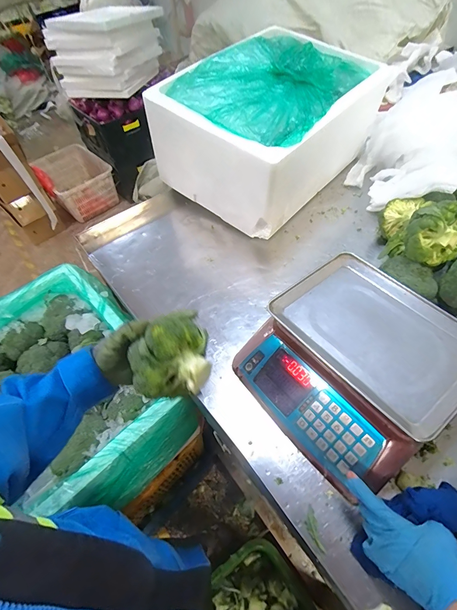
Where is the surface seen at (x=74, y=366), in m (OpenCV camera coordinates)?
(-0.201, 0.080, 0.416)

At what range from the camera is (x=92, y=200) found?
6.941 feet

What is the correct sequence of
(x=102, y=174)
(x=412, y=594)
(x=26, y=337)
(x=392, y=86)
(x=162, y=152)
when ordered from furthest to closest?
(x=102, y=174) → (x=392, y=86) → (x=162, y=152) → (x=26, y=337) → (x=412, y=594)

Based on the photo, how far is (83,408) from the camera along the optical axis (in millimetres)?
430

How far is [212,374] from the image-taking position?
0.647m

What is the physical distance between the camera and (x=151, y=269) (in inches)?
32.85

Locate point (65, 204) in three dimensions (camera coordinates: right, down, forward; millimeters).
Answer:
(-1077, -665, 2094)

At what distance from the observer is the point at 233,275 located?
0.800 m

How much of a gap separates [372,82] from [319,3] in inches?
35.49

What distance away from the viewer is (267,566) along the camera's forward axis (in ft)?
3.022

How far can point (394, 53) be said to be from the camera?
1.238m

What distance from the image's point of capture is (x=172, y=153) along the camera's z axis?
83.9 centimetres

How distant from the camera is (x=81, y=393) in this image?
1.362ft

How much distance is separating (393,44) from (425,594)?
63.87 inches

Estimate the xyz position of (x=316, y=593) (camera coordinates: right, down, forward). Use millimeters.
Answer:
(268, 879, 968)

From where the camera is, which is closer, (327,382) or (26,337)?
(327,382)

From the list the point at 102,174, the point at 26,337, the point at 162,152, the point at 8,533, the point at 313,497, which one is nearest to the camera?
the point at 8,533

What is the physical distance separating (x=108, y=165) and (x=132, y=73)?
59.1cm

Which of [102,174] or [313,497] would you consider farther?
[102,174]

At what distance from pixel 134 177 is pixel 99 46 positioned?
2.360 ft

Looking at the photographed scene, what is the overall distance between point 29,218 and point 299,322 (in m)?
2.173

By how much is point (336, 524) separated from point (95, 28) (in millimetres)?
1991
